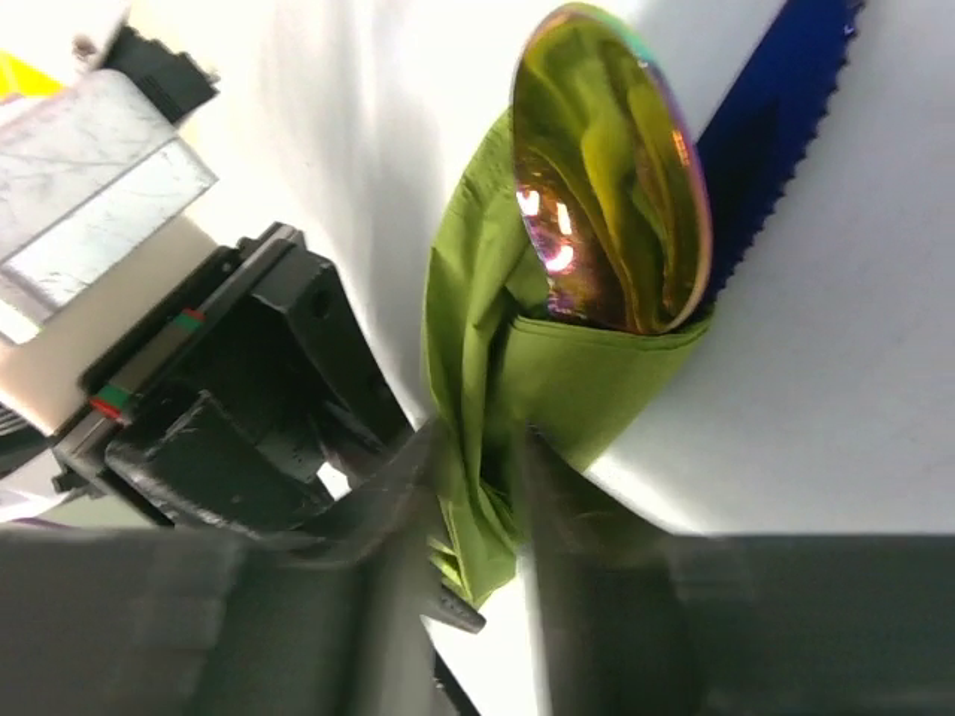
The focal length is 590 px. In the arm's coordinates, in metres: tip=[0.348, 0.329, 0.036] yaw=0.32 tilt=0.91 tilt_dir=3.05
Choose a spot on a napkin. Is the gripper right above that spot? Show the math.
Napkin: at (493, 372)
Going straight down, the gripper lands at: (479, 427)
Error right in the image ~ 0.006 m
Error up in the image ~ 0.020 m
Image right, in the arm's axes = (cos(yaw), sin(yaw)) = (cos(0.32), sin(0.32)) = (0.949, 0.315)
Image up, in the arm's axes = (-sin(yaw), cos(yaw)) = (-0.315, 0.949)
Move = error right * image right + error up * image up = 0.006 * (0.949, 0.315) + 0.020 * (-0.315, 0.949) = (-0.001, 0.021) m
Target = tip + move = (0.348, 0.329) + (-0.001, 0.021) = (0.347, 0.350) m
Distance to move = sqrt((-0.001)**2 + 0.021**2) = 0.021 m
Lined up (within 0.02 m)? 0.021 >= 0.02, so no
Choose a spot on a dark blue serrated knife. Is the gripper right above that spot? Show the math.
Dark blue serrated knife: at (784, 120)
Going straight down, the gripper lands at: (479, 427)
Error right in the image ~ 0.051 m
Error up in the image ~ 0.079 m
Image right, in the arm's axes = (cos(yaw), sin(yaw)) = (cos(0.32), sin(0.32)) = (0.949, 0.315)
Image up, in the arm's axes = (-sin(yaw), cos(yaw)) = (-0.315, 0.949)
Move = error right * image right + error up * image up = 0.051 * (0.949, 0.315) + 0.079 * (-0.315, 0.949) = (0.024, 0.091) m
Target = tip + move = (0.348, 0.329) + (0.024, 0.091) = (0.372, 0.420) m
Distance to move = sqrt(0.024**2 + 0.091**2) = 0.094 m
Lined up (within 0.02 m)? 0.094 >= 0.02, so no
